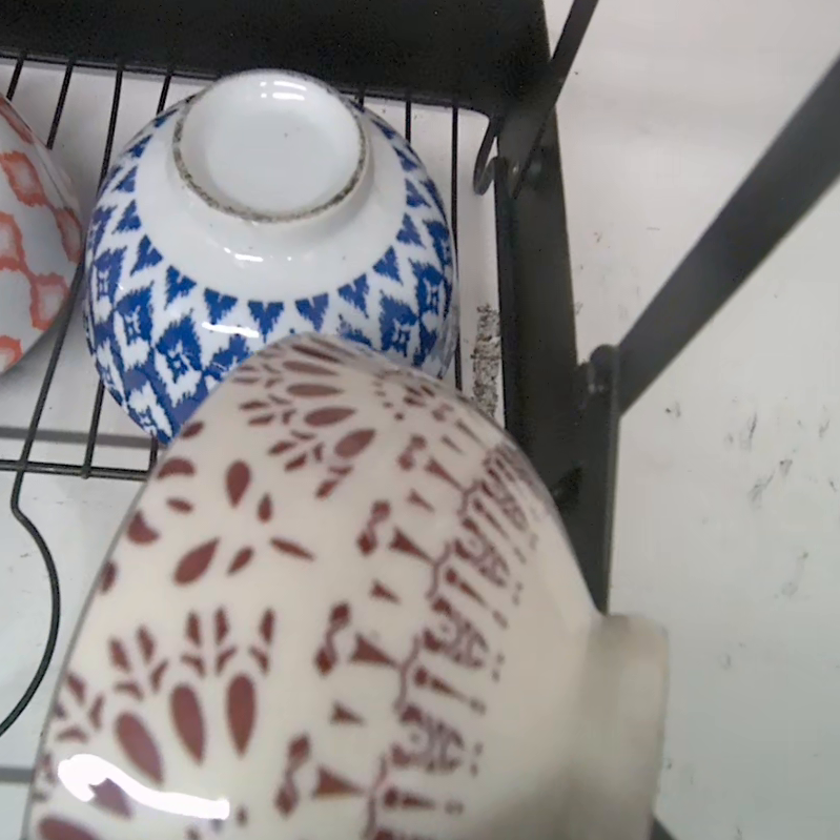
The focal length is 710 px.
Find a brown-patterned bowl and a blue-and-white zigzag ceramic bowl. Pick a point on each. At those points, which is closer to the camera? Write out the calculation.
Brown-patterned bowl: at (347, 769), depth: about 7.1 cm
Blue-and-white zigzag ceramic bowl: at (270, 225), depth: about 16.4 cm
Compare the depths: 7.1 < 16.4
Closer to the camera: brown-patterned bowl
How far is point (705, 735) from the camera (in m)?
0.207
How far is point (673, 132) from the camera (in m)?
0.303
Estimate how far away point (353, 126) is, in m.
0.177
